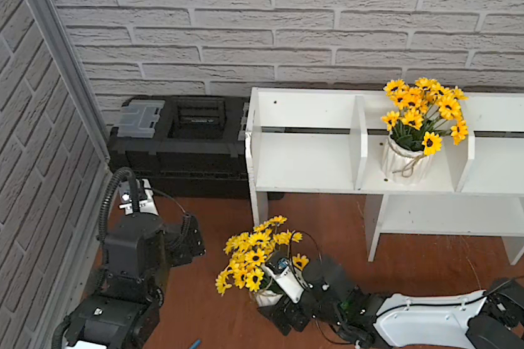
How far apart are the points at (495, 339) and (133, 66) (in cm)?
97.6
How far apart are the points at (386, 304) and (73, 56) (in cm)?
87.9
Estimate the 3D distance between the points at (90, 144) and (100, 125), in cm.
5.9
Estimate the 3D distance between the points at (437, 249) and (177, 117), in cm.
67.1
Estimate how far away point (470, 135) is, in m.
0.765
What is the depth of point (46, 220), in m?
0.982
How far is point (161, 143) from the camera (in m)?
1.016
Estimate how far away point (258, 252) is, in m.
0.798
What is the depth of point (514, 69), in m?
1.073
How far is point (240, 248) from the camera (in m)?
0.803
